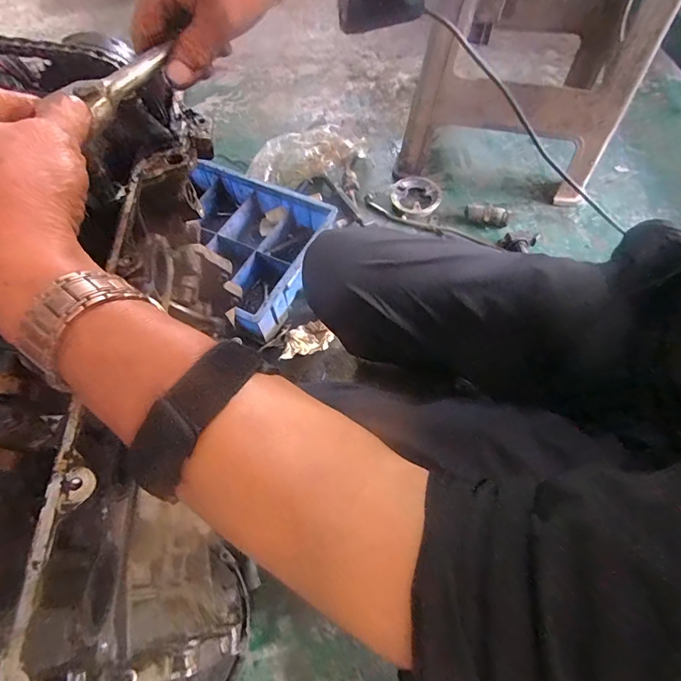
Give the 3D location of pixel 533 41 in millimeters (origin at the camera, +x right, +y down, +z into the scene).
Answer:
(578, -899, 1200)

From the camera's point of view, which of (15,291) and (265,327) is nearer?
(15,291)

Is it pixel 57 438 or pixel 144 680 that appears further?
pixel 144 680

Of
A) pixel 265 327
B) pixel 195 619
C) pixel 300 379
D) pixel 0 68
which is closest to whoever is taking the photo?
pixel 0 68

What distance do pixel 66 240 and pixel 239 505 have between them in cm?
13.2

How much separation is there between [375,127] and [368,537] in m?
1.20

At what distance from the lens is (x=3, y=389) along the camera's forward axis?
19.9 centimetres

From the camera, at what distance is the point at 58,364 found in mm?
162

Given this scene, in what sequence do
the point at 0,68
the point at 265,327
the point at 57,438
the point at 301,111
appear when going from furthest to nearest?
1. the point at 301,111
2. the point at 265,327
3. the point at 0,68
4. the point at 57,438

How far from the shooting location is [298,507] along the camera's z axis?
14.2 cm

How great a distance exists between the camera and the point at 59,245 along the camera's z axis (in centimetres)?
16.8

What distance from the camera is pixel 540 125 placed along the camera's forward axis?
0.81 meters

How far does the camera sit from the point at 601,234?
858mm

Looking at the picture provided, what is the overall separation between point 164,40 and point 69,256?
202 mm

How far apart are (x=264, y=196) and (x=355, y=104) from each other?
52.9cm

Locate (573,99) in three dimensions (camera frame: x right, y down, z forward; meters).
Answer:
(0.445, -0.461, 0.764)

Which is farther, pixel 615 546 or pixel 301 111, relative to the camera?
pixel 301 111

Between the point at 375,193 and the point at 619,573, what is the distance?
2.903ft

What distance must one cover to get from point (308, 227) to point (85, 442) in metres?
0.74

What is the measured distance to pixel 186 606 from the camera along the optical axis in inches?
16.23

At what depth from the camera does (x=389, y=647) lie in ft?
0.43

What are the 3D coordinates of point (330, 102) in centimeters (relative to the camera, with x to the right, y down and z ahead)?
(-3.1, -71.1, 119.7)

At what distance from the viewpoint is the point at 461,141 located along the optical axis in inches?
40.07
